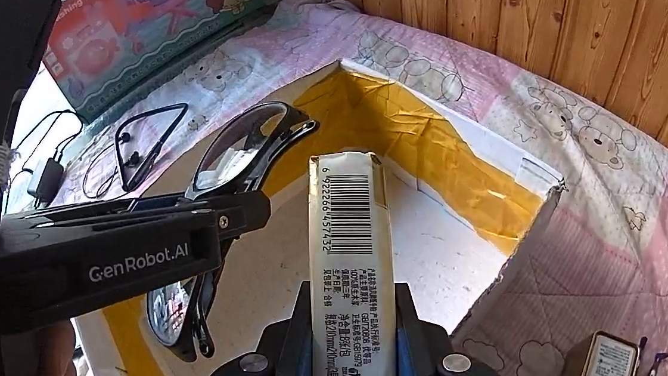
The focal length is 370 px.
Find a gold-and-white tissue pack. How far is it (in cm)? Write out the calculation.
Position in the image: (351, 259)
Opposite edges: (309, 279), (393, 277)
Size in the image = sqrt((393 - 309)^2 + (279 - 277)^2) = 84 px
Actual size: about 2.3 cm
Distance from the camera = focal length * actual size / size in the image = 370 * 2.3 / 84 = 10.1 cm
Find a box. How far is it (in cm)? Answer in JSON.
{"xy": [473, 163], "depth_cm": 27.5}
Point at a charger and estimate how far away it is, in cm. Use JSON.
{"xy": [47, 175], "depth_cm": 42.8}
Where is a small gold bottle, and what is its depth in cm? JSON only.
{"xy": [608, 364], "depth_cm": 19.6}
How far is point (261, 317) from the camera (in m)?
0.302
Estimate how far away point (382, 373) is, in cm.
9.0
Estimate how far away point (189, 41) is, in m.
0.644
